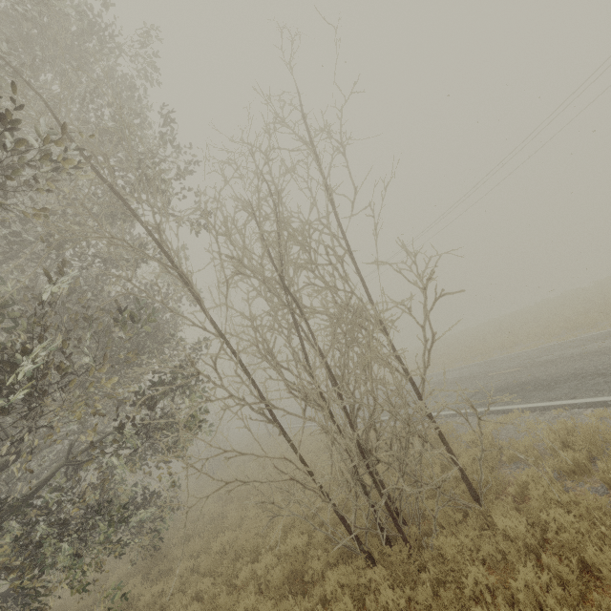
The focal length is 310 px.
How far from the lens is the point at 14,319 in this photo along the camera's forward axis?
5.42 meters

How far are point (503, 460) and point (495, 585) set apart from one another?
359 cm

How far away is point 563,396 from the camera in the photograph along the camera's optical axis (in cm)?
870

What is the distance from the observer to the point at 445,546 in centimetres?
468

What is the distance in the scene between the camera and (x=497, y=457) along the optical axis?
23.7ft

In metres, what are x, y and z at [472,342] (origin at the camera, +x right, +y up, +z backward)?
(14.81, -3.27, -27.16)

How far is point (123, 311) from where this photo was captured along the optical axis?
6.19m

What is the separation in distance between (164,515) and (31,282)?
832 cm

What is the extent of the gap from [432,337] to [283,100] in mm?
7991

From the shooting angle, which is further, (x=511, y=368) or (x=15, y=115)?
(x=511, y=368)

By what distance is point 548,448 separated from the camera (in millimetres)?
6512

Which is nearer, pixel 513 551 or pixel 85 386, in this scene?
pixel 513 551

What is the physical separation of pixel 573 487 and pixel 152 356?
419 inches

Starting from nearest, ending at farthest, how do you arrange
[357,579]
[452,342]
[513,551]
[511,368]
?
[513,551], [357,579], [511,368], [452,342]

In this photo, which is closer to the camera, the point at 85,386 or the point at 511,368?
the point at 85,386

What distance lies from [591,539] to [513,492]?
5.93 feet

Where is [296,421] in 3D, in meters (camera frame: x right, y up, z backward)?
(-0.87, -11.08, -29.19)

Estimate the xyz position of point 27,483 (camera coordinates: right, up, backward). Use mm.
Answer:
(-8860, -5669, -9727)

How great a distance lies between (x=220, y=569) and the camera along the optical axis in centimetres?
761

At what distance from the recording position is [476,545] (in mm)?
5133

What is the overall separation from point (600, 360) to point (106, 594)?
14787mm

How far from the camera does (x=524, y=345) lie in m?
17.9

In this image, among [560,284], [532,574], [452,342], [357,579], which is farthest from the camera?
[560,284]
